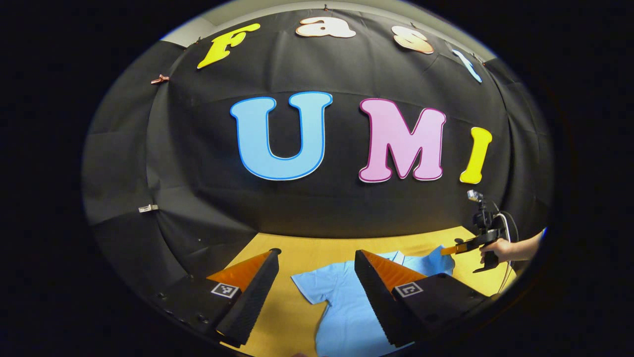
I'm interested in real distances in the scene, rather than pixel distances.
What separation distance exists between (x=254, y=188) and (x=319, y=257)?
0.360 meters

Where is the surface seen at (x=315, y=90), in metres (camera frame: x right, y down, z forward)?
(-0.004, -0.298, 0.392)

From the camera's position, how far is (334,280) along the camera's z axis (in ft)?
1.227

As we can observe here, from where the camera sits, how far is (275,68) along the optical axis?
1.204 feet

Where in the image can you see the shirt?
(342, 307)

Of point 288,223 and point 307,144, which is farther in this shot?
point 288,223

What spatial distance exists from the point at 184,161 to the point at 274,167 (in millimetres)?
427

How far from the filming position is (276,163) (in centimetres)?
46.4

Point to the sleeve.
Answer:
(436, 261)

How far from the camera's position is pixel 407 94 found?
14.65 inches

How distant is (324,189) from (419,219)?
1.425ft

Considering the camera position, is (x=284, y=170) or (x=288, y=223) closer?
(x=284, y=170)

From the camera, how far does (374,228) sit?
0.559 metres

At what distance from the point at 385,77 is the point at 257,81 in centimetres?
40.9

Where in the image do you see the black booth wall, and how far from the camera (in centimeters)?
[317, 208], 52.8 centimeters

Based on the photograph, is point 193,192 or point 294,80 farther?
point 193,192

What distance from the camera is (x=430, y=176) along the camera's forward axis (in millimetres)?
454

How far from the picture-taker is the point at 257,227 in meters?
0.588

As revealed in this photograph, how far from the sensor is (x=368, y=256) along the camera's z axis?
0.398 ft

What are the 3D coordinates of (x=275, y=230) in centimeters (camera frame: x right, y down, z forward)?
(-16.6, 22.8, 58.7)
